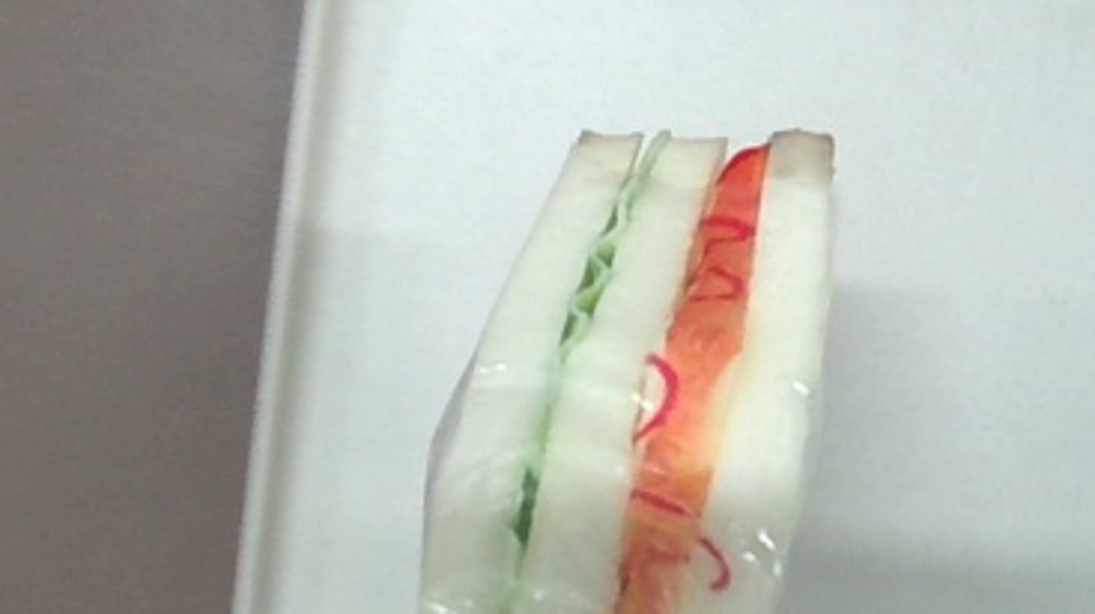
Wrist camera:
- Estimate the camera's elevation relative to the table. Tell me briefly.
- The camera is at 30.8 centimetres.
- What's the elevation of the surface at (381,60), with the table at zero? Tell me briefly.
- It's 0.0 centimetres up.
